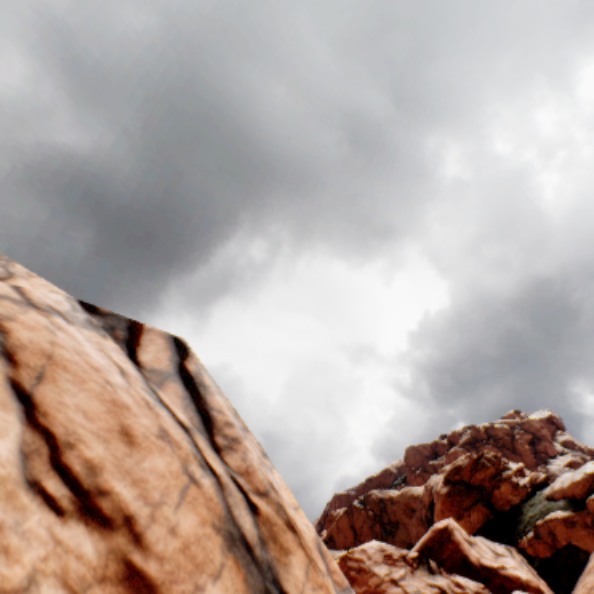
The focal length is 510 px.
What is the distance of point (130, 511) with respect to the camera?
7650 millimetres

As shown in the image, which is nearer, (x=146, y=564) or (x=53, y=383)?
(x=146, y=564)

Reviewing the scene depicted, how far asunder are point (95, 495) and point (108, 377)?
8.75 ft

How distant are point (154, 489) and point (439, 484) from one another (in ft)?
214

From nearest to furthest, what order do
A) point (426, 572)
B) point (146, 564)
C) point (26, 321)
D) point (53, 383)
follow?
point (146, 564)
point (53, 383)
point (26, 321)
point (426, 572)

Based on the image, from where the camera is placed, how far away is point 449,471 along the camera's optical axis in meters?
64.6

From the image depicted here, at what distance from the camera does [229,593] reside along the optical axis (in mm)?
8289

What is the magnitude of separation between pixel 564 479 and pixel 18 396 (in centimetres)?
5469

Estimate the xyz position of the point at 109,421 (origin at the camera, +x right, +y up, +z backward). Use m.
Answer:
(-2.98, -2.05, -8.54)

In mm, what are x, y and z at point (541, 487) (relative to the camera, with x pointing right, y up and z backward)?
(27573, -21518, -54346)

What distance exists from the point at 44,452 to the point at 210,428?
16.8 ft

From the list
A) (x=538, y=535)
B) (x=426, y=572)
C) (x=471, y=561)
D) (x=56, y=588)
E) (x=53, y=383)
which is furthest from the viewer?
(x=538, y=535)

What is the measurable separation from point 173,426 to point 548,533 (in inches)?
1803

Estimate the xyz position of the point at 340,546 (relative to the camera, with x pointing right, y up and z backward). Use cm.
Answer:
(697, -3890, -7769)

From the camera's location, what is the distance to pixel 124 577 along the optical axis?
268 inches

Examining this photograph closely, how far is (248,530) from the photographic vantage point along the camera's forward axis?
32.5ft

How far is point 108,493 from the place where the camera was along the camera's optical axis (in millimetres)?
7513

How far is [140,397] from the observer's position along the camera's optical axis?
396 inches

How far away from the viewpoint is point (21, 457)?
648 cm

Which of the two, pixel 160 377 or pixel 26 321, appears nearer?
pixel 26 321

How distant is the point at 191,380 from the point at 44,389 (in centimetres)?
492

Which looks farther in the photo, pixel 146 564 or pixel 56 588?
pixel 146 564

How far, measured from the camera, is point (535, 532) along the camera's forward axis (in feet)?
149
